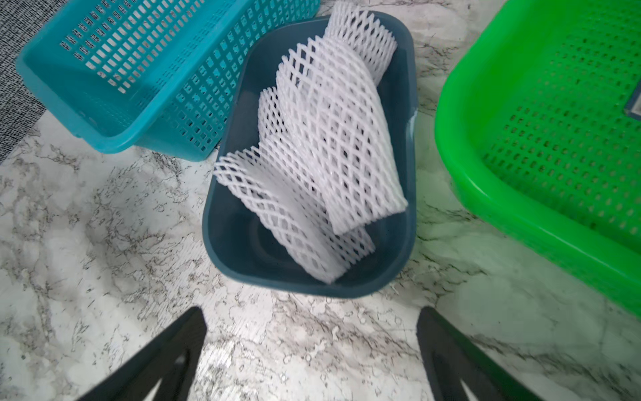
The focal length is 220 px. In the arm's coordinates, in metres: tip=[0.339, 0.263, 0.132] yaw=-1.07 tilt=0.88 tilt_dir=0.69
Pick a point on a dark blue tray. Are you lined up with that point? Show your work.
Dark blue tray: pixel (245, 252)
Spot straight below the gripper: (341, 309)
Offset right in the image ≈ -0.086 m
Offset up in the image ≈ 0.045 m
Image right, in the arm's axes = (cos(yaw), sin(yaw)) = (cos(-1.07), sin(-1.07)) = (0.480, -0.877)
Image up, in the arm's axes = (-sin(yaw), cos(yaw)) = (0.877, 0.480)
Move = offset right * image right + offset up * image up = -0.086 * (0.480, -0.877) + 0.045 * (0.877, 0.480) = (-0.002, 0.097) m
New position = tip + move = (0.339, 0.263) + (-0.002, 0.097) = (0.337, 0.360) m
Distance to move = sqrt((-0.002)^2 + 0.097^2) = 0.097 m
Lined up (within 0.02 m)? 0.097 >= 0.02, so no
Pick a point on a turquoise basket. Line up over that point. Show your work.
Turquoise basket: pixel (130, 67)
Spot straight below the gripper: (341, 309)
Offset right in the image ≈ -0.299 m
Offset up in the image ≈ 0.301 m
Image right, in the arm's axes = (cos(yaw), sin(yaw)) = (cos(-1.07), sin(-1.07)) = (0.480, -0.877)
Image up, in the arm's axes = (-sin(yaw), cos(yaw)) = (0.877, 0.480)
Move = offset right * image right + offset up * image up = -0.299 * (0.480, -0.877) + 0.301 * (0.877, 0.480) = (0.120, 0.407) m
New position = tip + move = (0.339, 0.263) + (0.120, 0.407) = (0.459, 0.670) m
Distance to move = sqrt(0.120^2 + 0.407^2) = 0.424 m
Lined up to begin with (within 0.02 m)? 0.424 >= 0.02, so no
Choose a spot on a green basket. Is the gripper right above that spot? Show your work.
Green basket: pixel (539, 138)
Spot straight below the gripper: (341, 309)
Offset right in the image ≈ 0.188 m
Offset up in the image ≈ 0.135 m
Image right, in the arm's axes = (cos(yaw), sin(yaw)) = (cos(-1.07), sin(-1.07)) = (0.480, -0.877)
Image up, in the arm's axes = (-sin(yaw), cos(yaw)) = (0.877, 0.480)
Move = offset right * image right + offset up * image up = 0.188 * (0.480, -0.877) + 0.135 * (0.877, 0.480) = (0.209, -0.100) m
New position = tip + move = (0.339, 0.263) + (0.209, -0.100) = (0.548, 0.163) m
Distance to move = sqrt(0.209^2 + (-0.100)^2) = 0.232 m
Lined up (within 0.02 m)? 0.232 >= 0.02, so no
